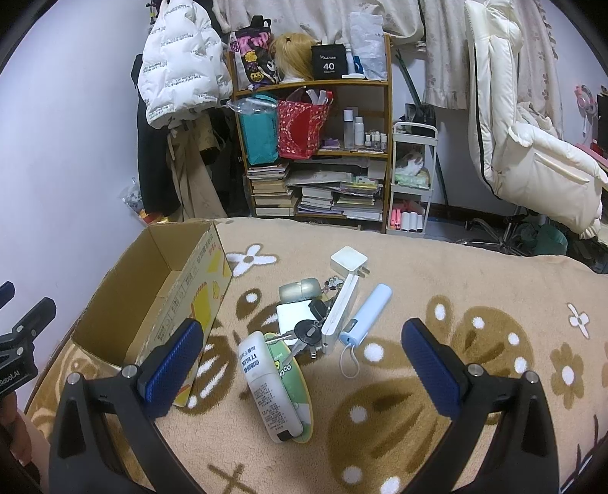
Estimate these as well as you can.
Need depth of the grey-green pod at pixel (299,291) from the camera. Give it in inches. approx. 12.2 in
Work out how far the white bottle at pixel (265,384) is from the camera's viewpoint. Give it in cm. approx. 22.5 cm
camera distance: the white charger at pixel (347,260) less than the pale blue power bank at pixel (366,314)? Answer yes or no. no
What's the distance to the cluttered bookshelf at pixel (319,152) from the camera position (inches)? approx. 38.6 in
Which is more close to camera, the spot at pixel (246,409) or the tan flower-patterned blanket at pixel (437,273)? the spot at pixel (246,409)
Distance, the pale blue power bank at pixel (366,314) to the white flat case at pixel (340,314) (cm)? approx. 4.8 cm
